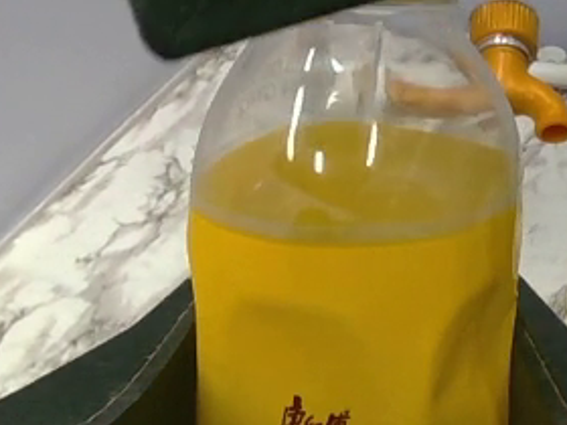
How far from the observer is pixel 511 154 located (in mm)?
100

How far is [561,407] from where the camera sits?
8.0 centimetres

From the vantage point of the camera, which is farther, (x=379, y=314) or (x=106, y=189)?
(x=106, y=189)

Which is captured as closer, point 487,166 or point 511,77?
point 487,166

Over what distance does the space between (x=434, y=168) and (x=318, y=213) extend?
0.01 m

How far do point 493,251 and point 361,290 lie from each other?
19 mm

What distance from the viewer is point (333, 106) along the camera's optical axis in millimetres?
92

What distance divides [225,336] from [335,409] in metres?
0.02

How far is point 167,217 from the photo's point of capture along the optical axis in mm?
796

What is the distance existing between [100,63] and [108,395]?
819mm

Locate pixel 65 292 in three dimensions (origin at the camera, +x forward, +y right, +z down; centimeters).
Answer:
(75.5, -19.4, 7.2)

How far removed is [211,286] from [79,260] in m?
0.70

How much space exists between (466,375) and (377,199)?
2.5cm

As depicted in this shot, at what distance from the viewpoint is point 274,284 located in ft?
0.30

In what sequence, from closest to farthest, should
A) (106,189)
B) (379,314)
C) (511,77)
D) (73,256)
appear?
(379,314), (511,77), (73,256), (106,189)

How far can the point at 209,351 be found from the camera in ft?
0.33

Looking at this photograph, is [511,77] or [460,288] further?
[511,77]

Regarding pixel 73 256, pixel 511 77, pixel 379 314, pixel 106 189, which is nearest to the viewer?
pixel 379 314

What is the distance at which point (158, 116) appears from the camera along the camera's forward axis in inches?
35.59

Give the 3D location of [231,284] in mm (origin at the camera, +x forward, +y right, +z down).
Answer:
(96, -6, 8)

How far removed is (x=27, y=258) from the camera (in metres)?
0.79

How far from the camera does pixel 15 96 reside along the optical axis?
79.4 centimetres

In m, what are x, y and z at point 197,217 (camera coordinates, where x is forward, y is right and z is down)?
(0.101, -0.010, 0.001)
